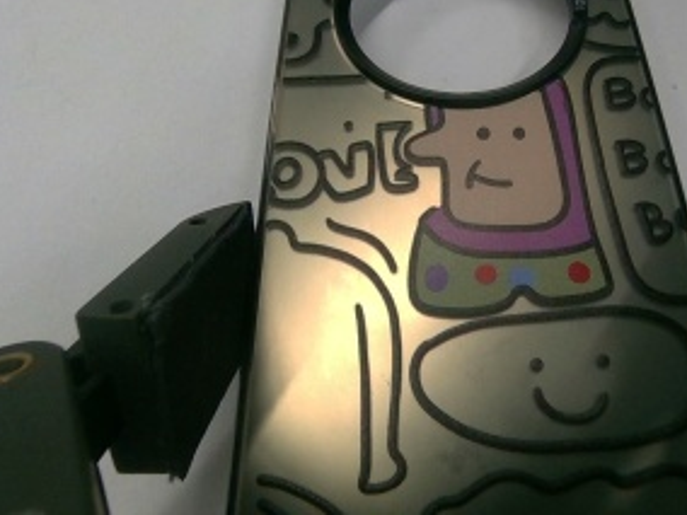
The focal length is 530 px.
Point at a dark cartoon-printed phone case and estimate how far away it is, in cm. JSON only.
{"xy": [487, 375], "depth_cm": 8.3}
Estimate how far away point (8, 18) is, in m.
0.135
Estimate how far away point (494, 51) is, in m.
0.127
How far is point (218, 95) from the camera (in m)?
0.123
